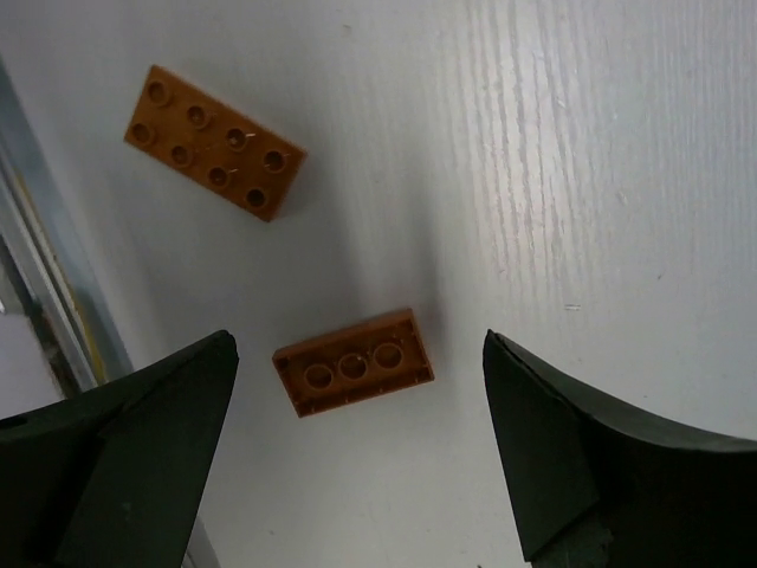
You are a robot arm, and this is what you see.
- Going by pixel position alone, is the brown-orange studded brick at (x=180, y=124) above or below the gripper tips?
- Above.
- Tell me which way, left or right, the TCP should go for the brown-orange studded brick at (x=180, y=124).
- Left.
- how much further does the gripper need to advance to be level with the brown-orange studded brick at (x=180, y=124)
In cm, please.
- Roughly 7.5 cm.
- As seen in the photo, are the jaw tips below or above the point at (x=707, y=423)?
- Above.
